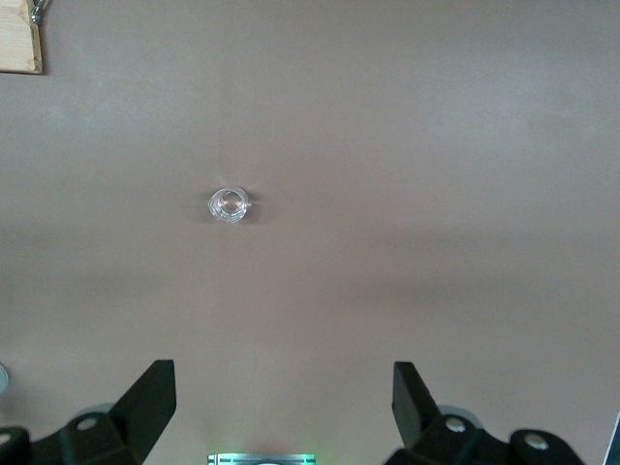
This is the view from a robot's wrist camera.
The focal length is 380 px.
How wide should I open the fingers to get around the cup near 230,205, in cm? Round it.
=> ~6 centimeters
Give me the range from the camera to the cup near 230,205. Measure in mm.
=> ~569 millimeters
